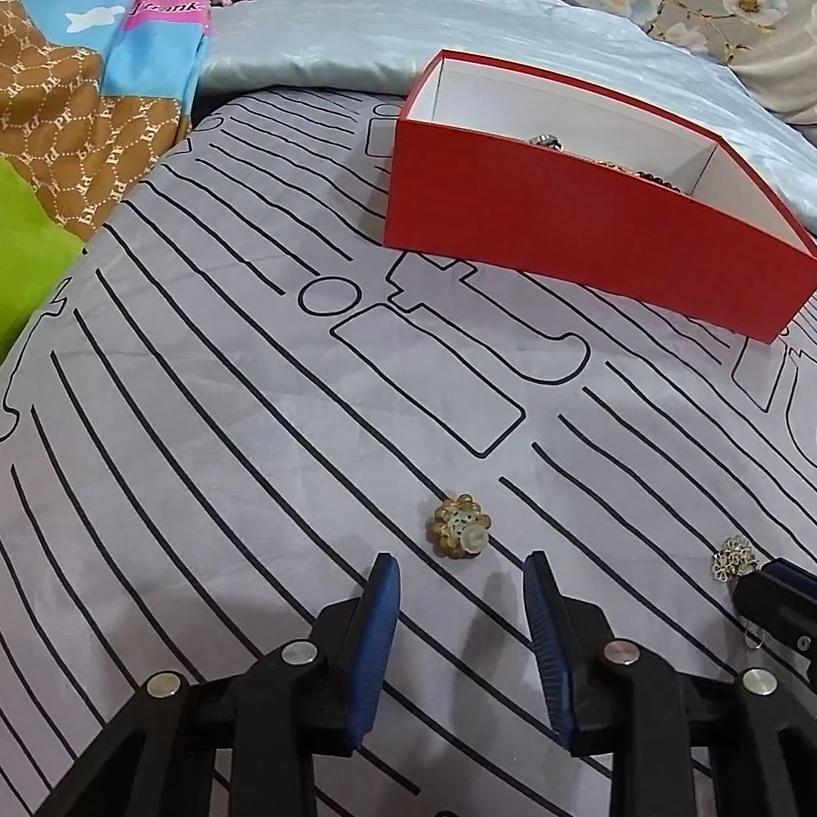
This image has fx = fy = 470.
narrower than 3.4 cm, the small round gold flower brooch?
Yep

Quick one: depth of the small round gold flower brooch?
14 cm, roughly.

